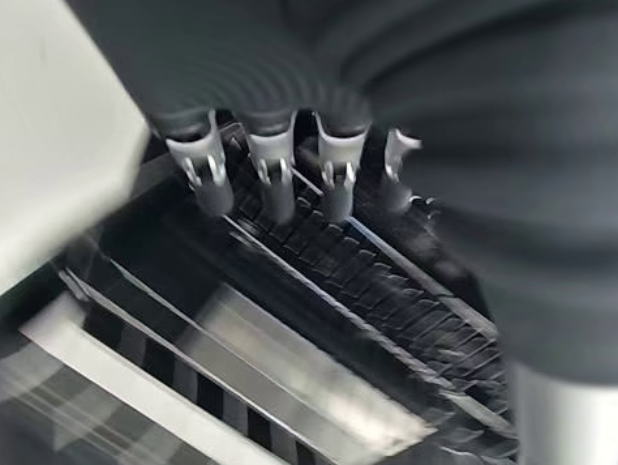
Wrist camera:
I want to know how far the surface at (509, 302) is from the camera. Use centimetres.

7.1 centimetres

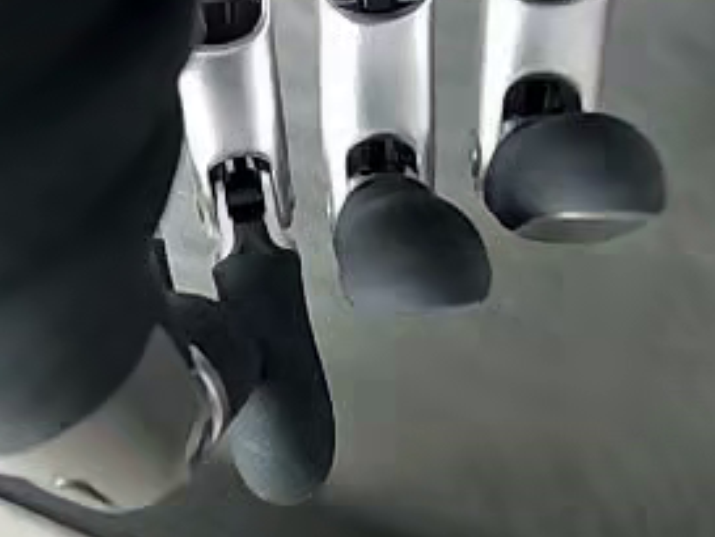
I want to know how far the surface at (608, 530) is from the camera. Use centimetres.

66.9 centimetres

